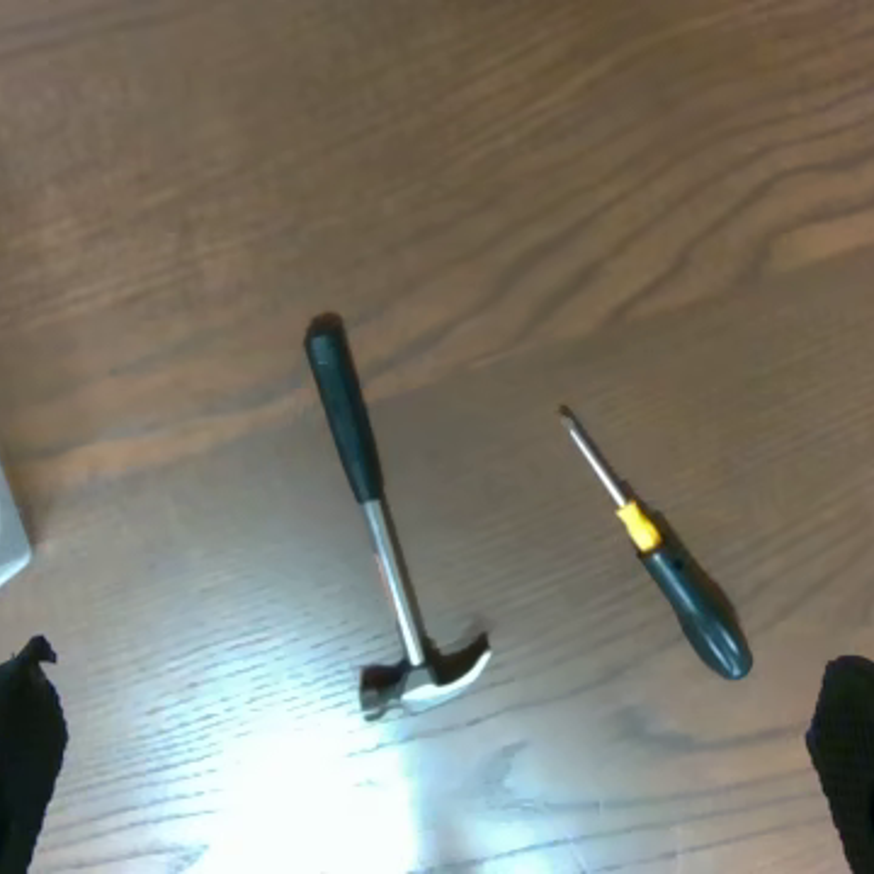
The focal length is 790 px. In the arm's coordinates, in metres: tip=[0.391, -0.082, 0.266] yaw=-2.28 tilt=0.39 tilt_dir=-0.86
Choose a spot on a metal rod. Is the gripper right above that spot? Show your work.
Metal rod: pixel (379, 523)
Where the gripper would land: (396, 485)
Gap right in the image ≈ -0.008 m
Gap up in the image ≈ -0.018 m
Image right, in the arm's axes = (cos(yaw), sin(yaw)) = (cos(-2.28), sin(-2.28)) = (-0.651, -0.759)
Image up, in the arm's axes = (-sin(yaw), cos(yaw)) = (0.759, -0.651)
Move = gap right · image right + gap up · image up = -0.008 · (-0.651, -0.759) + (-0.018) · (0.759, -0.651) = (-0.008, 0.018) m
Target = tip + move = (0.391, -0.082) + (-0.008, 0.018) = (0.383, -0.064) m
Distance to move = √((-0.008)² + 0.018²) = 0.01970 m
Lined up (within 0.02 m)? 0.01970 < 0.02, so yes
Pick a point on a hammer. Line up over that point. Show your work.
Hammer: pixel (413, 683)
Where the gripper would land: (396, 485)
Gap right in the image ≈ 0.008 m
Gap up in the image ≈ -0.094 m
Image right, in the arm's axes = (cos(yaw), sin(yaw)) = (cos(-2.28), sin(-2.28)) = (-0.651, -0.759)
Image up, in the arm's axes = (-sin(yaw), cos(yaw)) = (0.759, -0.651)
Move = gap right · image right + gap up · image up = 0.008 · (-0.651, -0.759) + (-0.094) · (0.759, -0.651) = (-0.077, 0.055) m
Target = tip + move = (0.391, -0.082) + (-0.077, 0.055) = (0.314, -0.027) m
Distance to move = √((-0.077)² + 0.055²) = 0.095 m
Already lined up (within 0.02 m)? 0.095 ≥ 0.02, so no
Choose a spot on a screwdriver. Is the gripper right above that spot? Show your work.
Screwdriver: pixel (710, 627)
Where the gripper would land: (396, 485)
Gap right in the image ≈ 0.147 m
Gap up in the image ≈ -0.067 m
Image right, in the arm's axes = (cos(yaw), sin(yaw)) = (cos(-2.28), sin(-2.28)) = (-0.651, -0.759)
Image up, in the arm's axes = (-sin(yaw), cos(yaw)) = (0.759, -0.651)
Move = gap right · image right + gap up · image up = 0.147 · (-0.651, -0.759) + (-0.067) · (0.759, -0.651) = (-0.147, -0.068) m
Target = tip + move = (0.391, -0.082) + (-0.147, -0.068) = (0.244, -0.150) m
Distance to move = √((-0.147)² + (-0.068)²) = 0.162 m
Lined up (within 0.02 m)? 0.162 ≥ 0.02, so no
